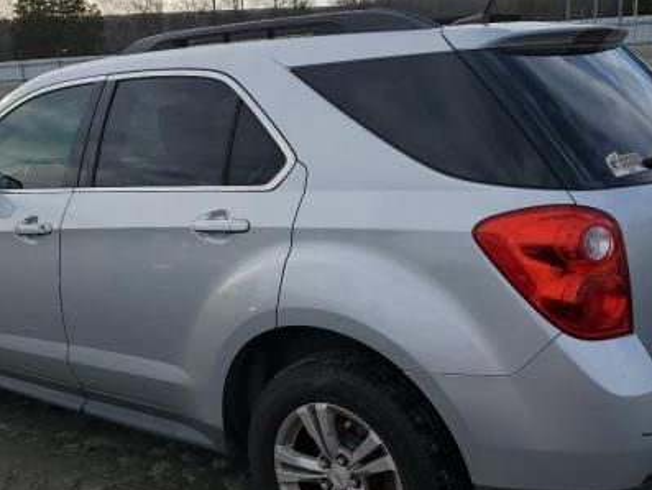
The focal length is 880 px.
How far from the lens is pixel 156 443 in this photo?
164 inches

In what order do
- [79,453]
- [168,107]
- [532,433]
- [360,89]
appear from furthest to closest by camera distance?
[79,453] → [168,107] → [360,89] → [532,433]

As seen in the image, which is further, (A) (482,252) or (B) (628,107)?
(B) (628,107)

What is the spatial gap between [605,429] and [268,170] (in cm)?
137

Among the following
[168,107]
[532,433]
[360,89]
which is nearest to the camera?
[532,433]

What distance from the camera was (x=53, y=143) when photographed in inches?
152

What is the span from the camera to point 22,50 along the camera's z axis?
238 feet

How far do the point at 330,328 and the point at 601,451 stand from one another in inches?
33.9

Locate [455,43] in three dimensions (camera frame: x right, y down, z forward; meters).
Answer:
(0.41, -0.64, 2.83)

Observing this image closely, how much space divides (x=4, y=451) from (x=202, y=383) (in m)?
1.53

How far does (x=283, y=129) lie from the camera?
3.03 meters

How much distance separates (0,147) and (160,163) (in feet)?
3.82

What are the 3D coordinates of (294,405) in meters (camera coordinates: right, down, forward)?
(-0.10, 0.53, 2.90)

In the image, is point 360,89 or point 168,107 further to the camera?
point 168,107

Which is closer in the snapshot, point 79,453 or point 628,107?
point 628,107

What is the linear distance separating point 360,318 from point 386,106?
2.29ft

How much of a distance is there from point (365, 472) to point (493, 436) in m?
0.49

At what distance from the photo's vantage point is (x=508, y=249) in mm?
2487

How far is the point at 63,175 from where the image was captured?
3737 millimetres

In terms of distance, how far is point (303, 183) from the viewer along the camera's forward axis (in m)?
2.92

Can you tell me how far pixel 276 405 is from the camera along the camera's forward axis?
2933 millimetres

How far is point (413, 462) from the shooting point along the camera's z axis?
265 cm

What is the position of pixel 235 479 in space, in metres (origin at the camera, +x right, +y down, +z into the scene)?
(-0.39, 1.01, 3.78)
